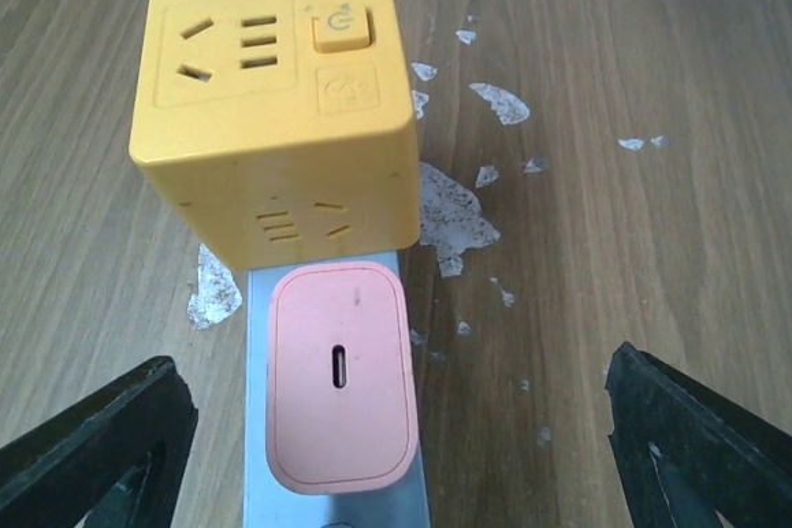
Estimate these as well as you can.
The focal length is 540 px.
Question: The pink charger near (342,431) is the target. How far do I shift sideways and vertically to align? Answer in a sentence.
Answer: Correction is 1.0 centimetres to the left and 0.7 centimetres down.

Question: Am I to the right of the yellow cube, meaning I should slide left? Write 1 for yes and 0 for no.
Answer: 1

Question: How far should the end effector advance along its axis to be level with the yellow cube? Tell me briefly.
Answer: Roughly 3.1 centimetres.

